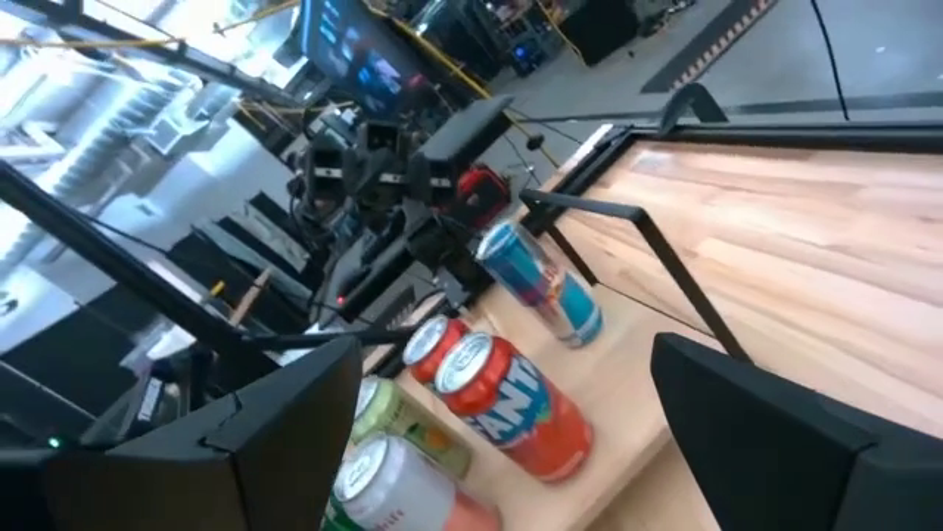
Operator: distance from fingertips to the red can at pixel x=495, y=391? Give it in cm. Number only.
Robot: 22.2
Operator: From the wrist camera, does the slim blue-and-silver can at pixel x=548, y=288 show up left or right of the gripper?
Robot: right
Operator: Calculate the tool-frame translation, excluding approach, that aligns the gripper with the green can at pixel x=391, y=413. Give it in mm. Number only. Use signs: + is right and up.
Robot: -79, -214
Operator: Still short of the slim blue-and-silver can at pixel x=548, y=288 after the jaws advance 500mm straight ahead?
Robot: No.
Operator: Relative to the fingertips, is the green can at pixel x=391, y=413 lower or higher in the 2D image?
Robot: Lower.
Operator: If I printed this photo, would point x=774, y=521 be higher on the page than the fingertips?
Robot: No.
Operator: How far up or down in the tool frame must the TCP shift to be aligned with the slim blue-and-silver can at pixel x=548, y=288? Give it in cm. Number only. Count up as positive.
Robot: -11.5
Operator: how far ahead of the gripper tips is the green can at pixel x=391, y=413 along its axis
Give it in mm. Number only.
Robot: 254
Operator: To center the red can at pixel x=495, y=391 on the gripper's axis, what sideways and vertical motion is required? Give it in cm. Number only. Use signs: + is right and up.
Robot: 0.7, -13.5
